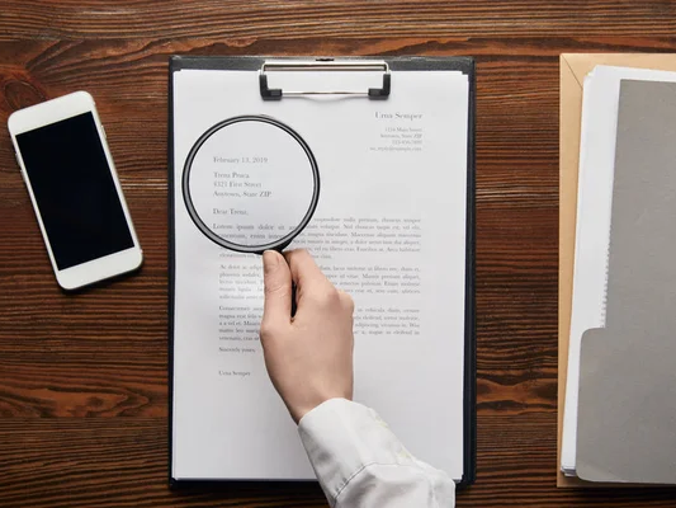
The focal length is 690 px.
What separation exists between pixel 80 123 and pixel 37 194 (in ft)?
0.30

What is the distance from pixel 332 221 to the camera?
29.2 inches

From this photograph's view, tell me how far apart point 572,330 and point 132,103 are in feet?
1.77

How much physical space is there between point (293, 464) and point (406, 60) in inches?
17.9

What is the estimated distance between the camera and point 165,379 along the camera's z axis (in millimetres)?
755

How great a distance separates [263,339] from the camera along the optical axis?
0.62 m

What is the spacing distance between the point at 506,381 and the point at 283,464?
0.85ft

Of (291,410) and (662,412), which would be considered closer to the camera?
(291,410)

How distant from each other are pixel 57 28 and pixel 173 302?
0.33 m

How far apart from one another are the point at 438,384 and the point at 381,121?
290mm

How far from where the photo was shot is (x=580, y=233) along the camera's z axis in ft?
2.46

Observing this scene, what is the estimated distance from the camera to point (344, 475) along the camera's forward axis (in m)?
0.58

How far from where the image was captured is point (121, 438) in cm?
76

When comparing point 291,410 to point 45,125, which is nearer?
point 291,410

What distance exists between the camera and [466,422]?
75cm

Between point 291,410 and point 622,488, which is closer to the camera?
point 291,410

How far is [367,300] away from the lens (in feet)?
2.43

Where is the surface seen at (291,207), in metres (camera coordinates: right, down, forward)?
(-0.04, -0.04, 0.65)

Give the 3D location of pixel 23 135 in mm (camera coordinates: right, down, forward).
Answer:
(-343, -129, 751)

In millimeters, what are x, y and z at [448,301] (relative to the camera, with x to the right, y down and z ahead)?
(119, 51, 748)

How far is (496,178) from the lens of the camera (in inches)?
29.9
